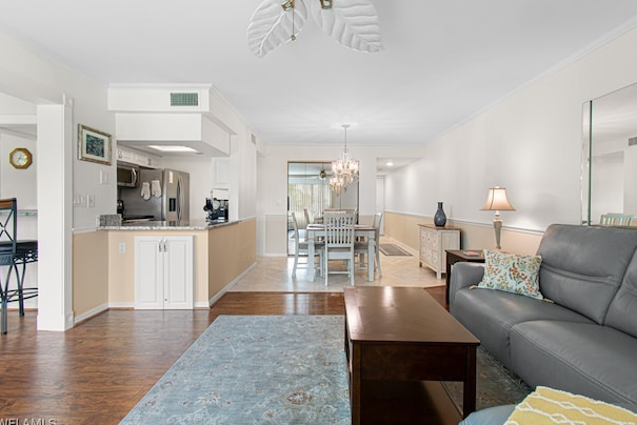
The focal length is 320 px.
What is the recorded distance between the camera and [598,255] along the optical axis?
204 cm

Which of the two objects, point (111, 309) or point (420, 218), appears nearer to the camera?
point (111, 309)

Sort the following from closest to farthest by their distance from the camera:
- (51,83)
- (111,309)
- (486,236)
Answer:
(51,83) → (111,309) → (486,236)

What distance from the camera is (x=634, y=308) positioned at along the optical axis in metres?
1.70

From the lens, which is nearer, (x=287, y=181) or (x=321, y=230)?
(x=321, y=230)

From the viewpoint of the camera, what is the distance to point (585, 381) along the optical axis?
136 centimetres

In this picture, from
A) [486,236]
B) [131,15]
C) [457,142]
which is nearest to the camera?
[131,15]

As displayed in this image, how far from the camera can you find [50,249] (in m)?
2.87

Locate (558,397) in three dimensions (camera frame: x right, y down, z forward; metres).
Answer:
(0.74, 0.57, 0.98)

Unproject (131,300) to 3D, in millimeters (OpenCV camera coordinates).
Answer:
(-2038, 957, 3482)

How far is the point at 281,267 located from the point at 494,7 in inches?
181

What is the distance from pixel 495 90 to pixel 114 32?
12.4 feet

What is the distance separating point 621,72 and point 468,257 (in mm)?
1917

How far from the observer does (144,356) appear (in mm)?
2378

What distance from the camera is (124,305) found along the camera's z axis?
11.4 ft

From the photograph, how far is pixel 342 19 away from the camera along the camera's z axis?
1775 millimetres

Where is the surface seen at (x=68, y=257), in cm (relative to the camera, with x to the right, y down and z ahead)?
(-229, 41, 294)

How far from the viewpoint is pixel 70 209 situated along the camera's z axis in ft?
9.70

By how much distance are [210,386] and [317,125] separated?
13.8ft

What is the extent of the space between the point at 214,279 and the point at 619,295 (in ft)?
11.5

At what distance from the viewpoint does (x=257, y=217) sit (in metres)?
6.84

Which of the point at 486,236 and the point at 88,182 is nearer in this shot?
the point at 88,182

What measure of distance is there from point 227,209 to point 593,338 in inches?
172
